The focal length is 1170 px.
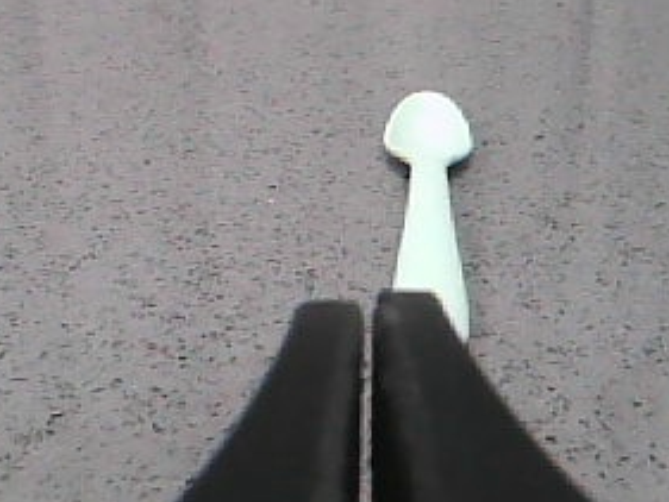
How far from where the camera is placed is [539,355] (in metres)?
0.331

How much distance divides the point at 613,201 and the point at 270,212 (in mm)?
119

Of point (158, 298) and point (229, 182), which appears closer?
point (158, 298)

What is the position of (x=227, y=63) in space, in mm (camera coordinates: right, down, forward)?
(-47, -81, 511)

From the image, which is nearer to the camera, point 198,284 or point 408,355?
point 408,355

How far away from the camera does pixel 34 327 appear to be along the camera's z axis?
0.335 meters

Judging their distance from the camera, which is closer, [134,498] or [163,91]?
[134,498]

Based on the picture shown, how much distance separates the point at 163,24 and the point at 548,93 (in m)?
0.185

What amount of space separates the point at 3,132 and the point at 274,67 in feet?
0.400

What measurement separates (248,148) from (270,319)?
0.367 feet

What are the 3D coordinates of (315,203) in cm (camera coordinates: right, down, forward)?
(-0.7, -1.6, 40.3)

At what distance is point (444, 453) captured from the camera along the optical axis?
9.1cm

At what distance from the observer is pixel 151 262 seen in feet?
1.204

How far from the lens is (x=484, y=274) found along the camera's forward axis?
366mm

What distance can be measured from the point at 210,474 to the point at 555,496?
0.95 inches

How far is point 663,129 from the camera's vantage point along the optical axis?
465mm

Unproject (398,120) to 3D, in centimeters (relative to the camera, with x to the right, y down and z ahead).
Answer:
(2.4, -4.8, 43.8)

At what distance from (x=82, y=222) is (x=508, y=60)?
0.224 meters

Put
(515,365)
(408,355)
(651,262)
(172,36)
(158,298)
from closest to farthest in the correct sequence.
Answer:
1. (408,355)
2. (515,365)
3. (158,298)
4. (651,262)
5. (172,36)

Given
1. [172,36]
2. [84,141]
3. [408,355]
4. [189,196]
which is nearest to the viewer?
[408,355]

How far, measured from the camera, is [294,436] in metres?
0.093

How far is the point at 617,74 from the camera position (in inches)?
20.26

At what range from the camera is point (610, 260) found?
1.236 ft
